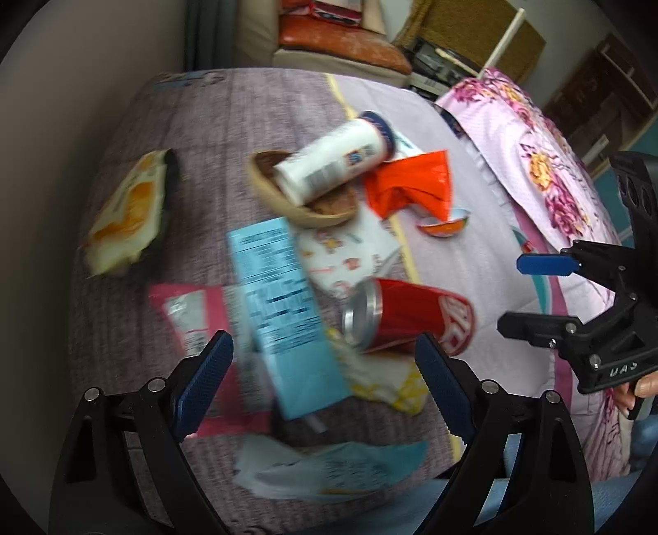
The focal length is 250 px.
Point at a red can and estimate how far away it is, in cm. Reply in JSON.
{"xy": [411, 317], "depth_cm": 15.5}
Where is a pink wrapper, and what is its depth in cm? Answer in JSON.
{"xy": [193, 312], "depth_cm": 13.9}
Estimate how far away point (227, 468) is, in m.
0.132
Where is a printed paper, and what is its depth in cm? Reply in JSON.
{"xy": [350, 251], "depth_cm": 22.1}
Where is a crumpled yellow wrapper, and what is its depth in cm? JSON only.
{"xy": [386, 382], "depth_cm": 16.7}
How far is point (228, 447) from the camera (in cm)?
13.9
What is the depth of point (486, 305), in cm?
25.2
